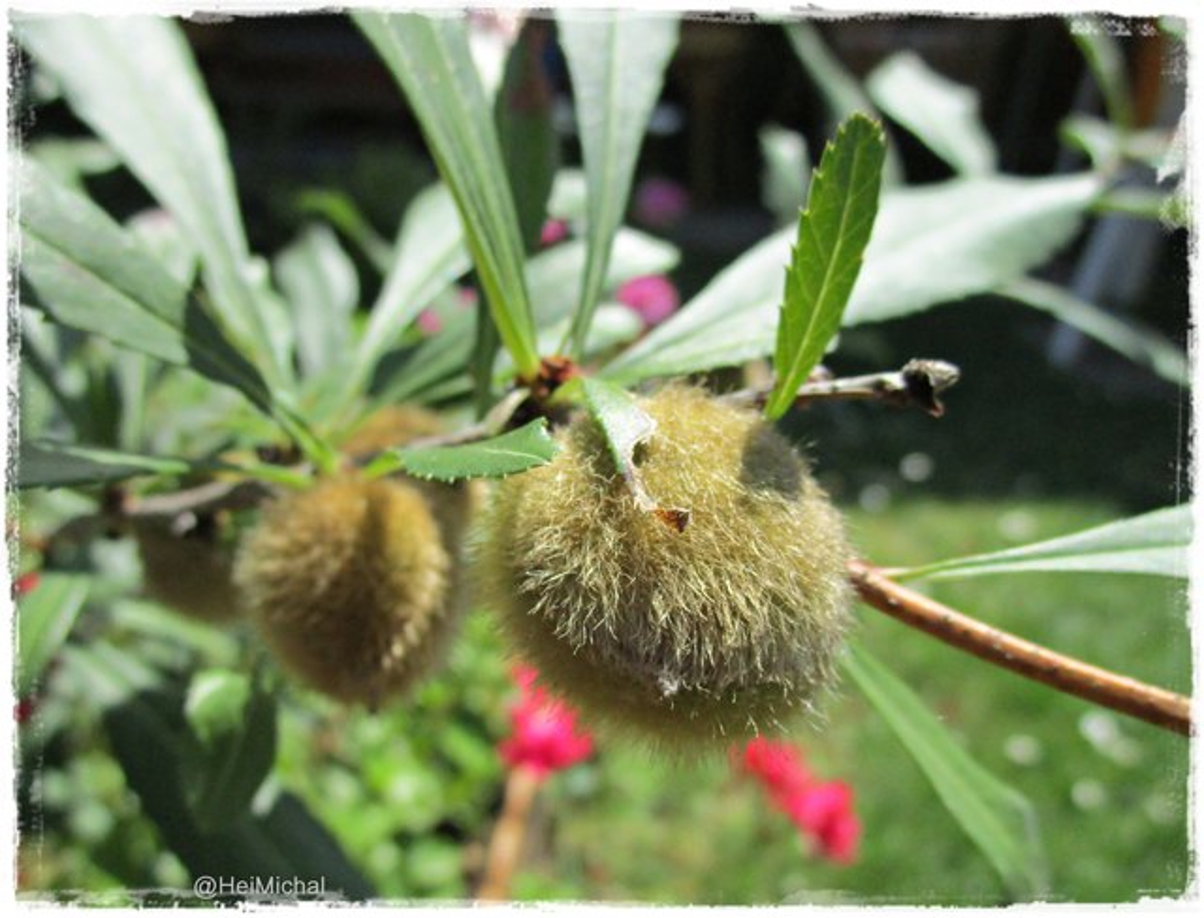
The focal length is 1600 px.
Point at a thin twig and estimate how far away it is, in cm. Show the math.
Position in the image: (1022, 651)
Edge pixels: (849, 572), (1188, 723)
Span in the image = √((1188 - 849)² + (723 - 572)²) = 371 px
Physical span ≈ 2.2 cm
Depth = focal length × physical span / span in the image = 1600 × 2.2 / 371 = 9.5 cm
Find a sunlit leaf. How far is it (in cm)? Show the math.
Position in the image: (164, 147)
Edge pixels: (85, 15), (288, 377)
Span in the image = √((288 - 85)² + (377 - 15)²) = 415 px
Physical span ≈ 3.1 cm
Depth = focal length × physical span / span in the image = 1600 × 3.1 / 415 = 12.0 cm
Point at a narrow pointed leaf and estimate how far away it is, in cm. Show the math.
Position in the image: (892, 268)
Edge pixels: (602, 373), (1099, 189)
Span in the image = √((1099 - 602)² + (373 - 189)²) = 530 px
Physical span ≈ 3.9 cm
Depth = focal length × physical span / span in the image = 1600 × 3.9 / 530 = 11.8 cm
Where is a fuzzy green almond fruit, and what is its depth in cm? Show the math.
Position in the image: (670, 585)
Edge pixels: (486, 522), (847, 627)
Span in the image = √((847 - 486)² + (627 - 522)²) = 376 px
Physical span ≈ 2.2 cm
Depth = focal length × physical span / span in the image = 1600 × 2.2 / 376 = 9.4 cm
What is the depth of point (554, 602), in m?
0.091
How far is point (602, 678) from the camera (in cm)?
9.1
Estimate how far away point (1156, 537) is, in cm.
10.2
